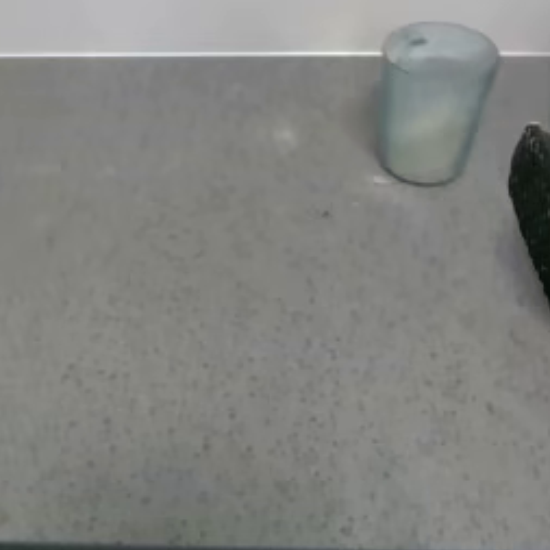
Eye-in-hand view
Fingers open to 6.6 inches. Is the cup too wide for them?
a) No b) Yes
a
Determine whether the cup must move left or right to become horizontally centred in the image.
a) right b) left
b
